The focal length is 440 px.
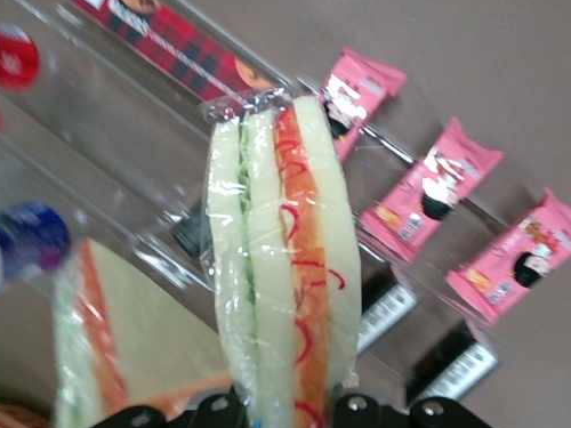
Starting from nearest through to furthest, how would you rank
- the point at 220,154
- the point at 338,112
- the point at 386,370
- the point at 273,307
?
the point at 273,307 < the point at 220,154 < the point at 338,112 < the point at 386,370

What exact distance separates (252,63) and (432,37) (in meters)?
0.175

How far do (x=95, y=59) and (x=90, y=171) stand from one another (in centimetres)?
11.2

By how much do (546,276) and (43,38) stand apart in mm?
560

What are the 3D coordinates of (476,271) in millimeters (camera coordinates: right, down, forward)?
(163, 49, 363)

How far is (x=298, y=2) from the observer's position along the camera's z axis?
42.6 centimetres

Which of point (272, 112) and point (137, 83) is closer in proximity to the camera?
point (272, 112)

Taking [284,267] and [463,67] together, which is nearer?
[284,267]

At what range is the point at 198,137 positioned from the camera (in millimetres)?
445

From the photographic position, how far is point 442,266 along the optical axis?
0.428 m

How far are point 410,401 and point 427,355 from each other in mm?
45

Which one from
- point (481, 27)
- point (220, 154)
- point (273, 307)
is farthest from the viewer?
point (481, 27)

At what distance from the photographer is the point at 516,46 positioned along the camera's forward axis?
39.9 cm

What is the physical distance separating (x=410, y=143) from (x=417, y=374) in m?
0.216

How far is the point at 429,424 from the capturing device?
0.098 m

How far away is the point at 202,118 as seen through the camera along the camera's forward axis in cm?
44.2

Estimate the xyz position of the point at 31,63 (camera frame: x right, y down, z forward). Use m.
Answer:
(-0.204, -0.122, 0.370)

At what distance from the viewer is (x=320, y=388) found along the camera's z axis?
114mm

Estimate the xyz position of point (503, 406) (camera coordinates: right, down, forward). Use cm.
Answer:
(22.4, 20.0, 43.5)

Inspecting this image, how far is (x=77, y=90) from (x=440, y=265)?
406mm

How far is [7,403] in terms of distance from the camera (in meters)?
0.522

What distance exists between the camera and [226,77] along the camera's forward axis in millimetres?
331
